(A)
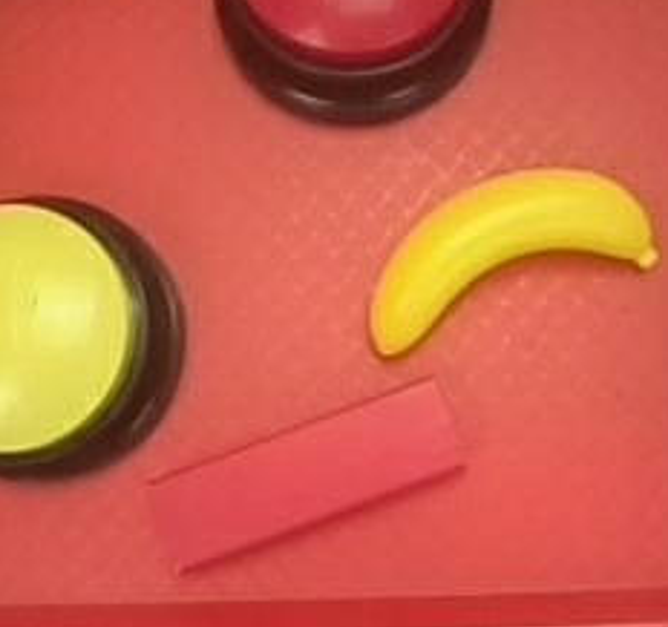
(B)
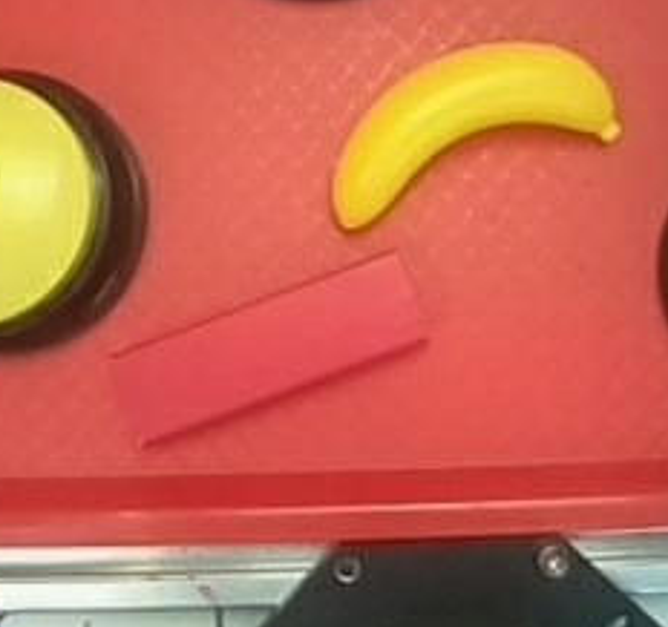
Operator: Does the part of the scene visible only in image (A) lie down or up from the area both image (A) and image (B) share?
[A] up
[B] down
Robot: A
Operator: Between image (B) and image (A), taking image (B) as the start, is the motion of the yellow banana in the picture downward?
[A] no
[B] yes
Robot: B
